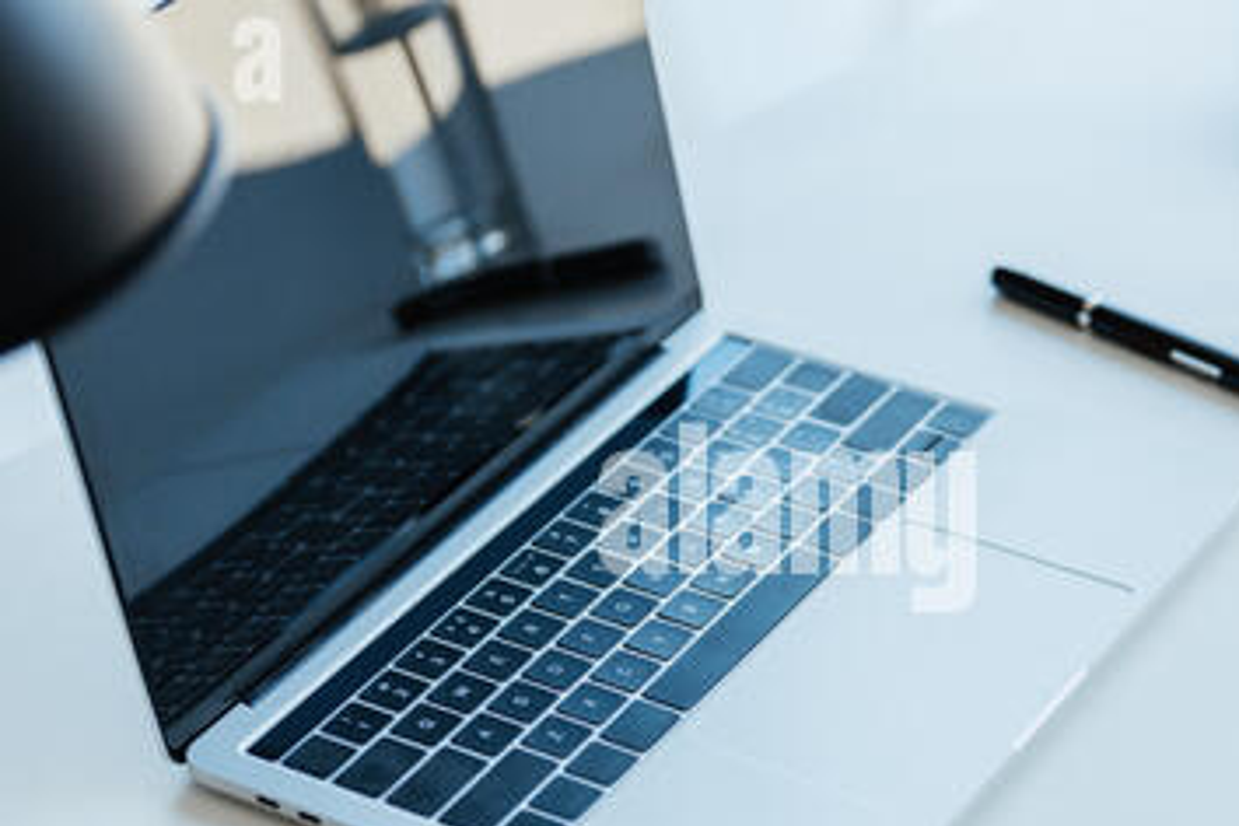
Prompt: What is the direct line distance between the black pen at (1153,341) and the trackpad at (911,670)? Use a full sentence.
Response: The vector from the black pen at (1153,341) to the trackpad at (911,670) has a length of 20.3 cm.

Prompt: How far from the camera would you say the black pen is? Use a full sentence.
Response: The black pen is at a depth of 127.0 cm.

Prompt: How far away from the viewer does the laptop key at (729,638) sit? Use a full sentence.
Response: The camera is separated from the laptop key at (729,638) by 113.6 cm.

